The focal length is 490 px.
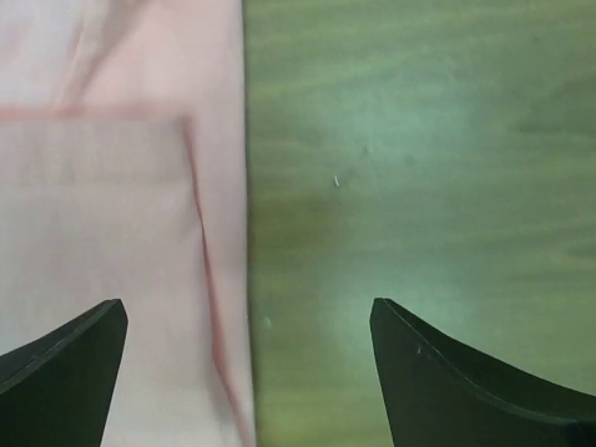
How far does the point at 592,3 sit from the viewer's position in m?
0.21

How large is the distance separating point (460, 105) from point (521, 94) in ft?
0.09

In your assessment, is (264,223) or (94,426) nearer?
(94,426)

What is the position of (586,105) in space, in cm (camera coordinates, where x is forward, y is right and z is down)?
(22.1, 12.5, -5.1)

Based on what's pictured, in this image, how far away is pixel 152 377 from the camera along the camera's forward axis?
0.23 m

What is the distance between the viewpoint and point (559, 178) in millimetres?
226

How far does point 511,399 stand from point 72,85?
0.20 meters

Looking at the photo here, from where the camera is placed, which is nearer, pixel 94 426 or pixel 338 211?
pixel 94 426

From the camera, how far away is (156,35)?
205 mm

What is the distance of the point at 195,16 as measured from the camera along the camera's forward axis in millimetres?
204

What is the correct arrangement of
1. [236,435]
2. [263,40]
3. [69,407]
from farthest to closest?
[236,435]
[263,40]
[69,407]

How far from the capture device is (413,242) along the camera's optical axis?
0.23 meters

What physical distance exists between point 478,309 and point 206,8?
181 mm

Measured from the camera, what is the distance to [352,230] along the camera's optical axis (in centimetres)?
22.4

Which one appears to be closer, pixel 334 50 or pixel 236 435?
pixel 334 50

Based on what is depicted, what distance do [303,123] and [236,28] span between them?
0.05 metres

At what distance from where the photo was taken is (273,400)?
23.6 centimetres

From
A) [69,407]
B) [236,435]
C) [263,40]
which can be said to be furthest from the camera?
[236,435]

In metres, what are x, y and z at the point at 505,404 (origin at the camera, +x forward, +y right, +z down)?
(0.072, 0.030, 0.026)

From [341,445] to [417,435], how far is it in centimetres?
15.2

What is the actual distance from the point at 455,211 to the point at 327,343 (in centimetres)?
8.5

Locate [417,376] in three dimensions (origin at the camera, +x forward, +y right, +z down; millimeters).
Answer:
(106, 26, 33)

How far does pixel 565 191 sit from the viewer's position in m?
0.23
